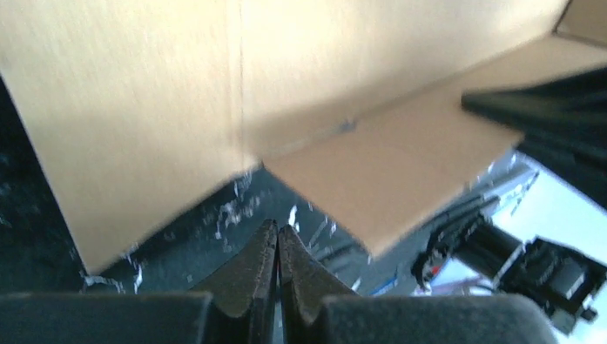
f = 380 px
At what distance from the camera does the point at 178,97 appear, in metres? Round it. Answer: 0.11m
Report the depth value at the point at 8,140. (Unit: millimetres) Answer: 82mm
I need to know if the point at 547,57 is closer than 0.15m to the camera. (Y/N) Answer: N
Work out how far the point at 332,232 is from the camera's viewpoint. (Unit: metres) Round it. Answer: 0.23m
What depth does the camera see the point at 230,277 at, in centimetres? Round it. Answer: 9cm
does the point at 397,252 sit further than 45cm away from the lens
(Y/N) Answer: N
